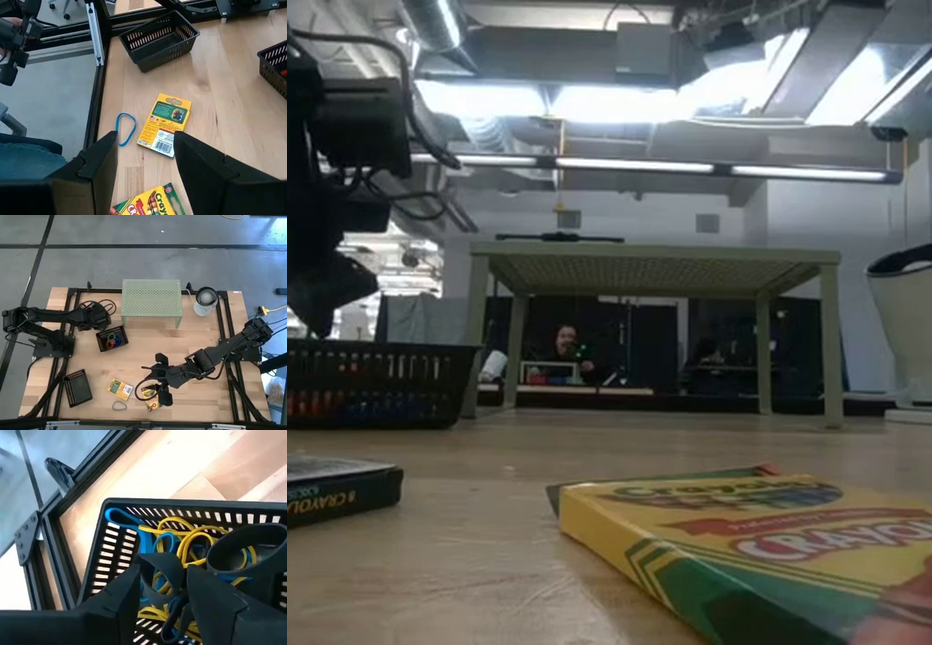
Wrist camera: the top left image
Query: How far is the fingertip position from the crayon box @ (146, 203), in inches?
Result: 9.4 inches
